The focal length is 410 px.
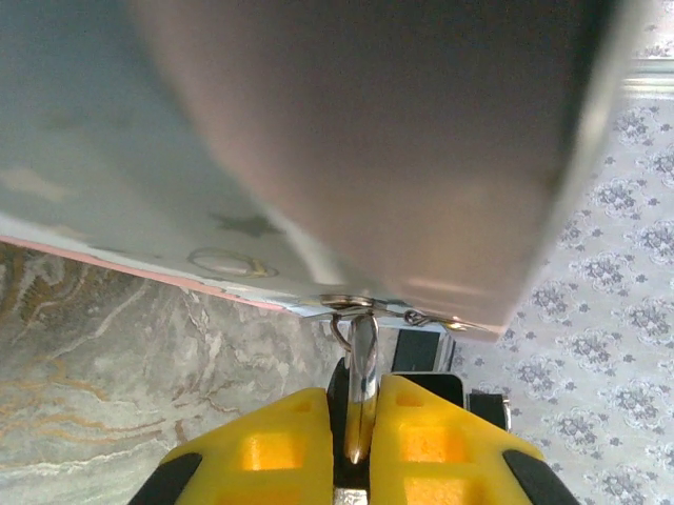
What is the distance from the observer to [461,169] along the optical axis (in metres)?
0.044

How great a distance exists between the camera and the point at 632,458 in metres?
0.555

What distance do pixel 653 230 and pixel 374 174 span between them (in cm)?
70.7

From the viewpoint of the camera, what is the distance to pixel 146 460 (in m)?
0.126

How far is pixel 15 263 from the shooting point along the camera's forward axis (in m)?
0.082

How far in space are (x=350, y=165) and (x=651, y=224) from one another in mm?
711

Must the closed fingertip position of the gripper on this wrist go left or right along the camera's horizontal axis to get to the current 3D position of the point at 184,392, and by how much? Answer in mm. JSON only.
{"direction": "left", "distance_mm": 53}

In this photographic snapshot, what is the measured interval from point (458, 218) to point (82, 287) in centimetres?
8.9

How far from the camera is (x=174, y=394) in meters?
0.132

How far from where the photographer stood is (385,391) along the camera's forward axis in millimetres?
84

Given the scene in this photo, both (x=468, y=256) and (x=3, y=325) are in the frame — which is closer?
(x=468, y=256)

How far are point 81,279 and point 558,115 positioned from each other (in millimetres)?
101

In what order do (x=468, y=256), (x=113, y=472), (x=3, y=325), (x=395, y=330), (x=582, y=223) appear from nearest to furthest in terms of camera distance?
1. (x=468, y=256)
2. (x=3, y=325)
3. (x=113, y=472)
4. (x=395, y=330)
5. (x=582, y=223)

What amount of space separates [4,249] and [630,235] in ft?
2.352

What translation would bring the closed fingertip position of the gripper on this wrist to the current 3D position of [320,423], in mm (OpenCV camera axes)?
(-5, -5, -21)

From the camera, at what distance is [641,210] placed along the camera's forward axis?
60.2cm

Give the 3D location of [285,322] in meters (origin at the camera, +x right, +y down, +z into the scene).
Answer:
(-0.026, 0.032, 0.194)

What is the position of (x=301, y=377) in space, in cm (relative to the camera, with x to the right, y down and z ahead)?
(-2.2, 6.7, 22.2)

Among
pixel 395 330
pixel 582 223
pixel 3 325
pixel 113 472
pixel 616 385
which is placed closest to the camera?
pixel 3 325

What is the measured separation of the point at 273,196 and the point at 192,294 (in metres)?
0.092

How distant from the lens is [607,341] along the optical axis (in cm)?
58.9

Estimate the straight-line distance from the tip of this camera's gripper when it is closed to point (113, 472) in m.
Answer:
0.074

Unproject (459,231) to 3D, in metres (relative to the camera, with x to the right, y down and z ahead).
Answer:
(0.015, -0.003, 0.053)

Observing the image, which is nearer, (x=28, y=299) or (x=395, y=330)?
(x=28, y=299)

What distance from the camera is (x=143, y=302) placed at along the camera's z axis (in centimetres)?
11.4

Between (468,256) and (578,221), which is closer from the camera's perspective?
(468,256)

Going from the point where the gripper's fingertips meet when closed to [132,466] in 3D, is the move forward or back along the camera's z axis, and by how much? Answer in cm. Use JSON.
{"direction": "forward", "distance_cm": 2.7}
